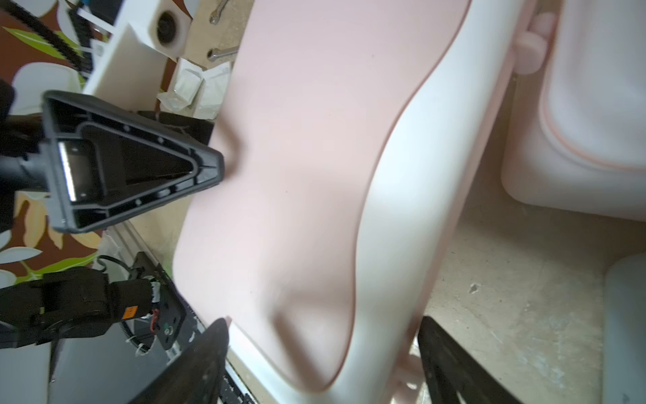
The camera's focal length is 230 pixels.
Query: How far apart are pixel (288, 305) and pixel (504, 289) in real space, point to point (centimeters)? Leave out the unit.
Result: 19.1
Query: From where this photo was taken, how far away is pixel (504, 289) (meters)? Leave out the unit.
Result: 0.188
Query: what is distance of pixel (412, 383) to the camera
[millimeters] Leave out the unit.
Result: 86
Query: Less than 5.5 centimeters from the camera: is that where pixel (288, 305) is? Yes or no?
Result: No
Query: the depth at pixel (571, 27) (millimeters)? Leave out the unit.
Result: 87
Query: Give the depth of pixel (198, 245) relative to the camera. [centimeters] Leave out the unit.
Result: 14.1
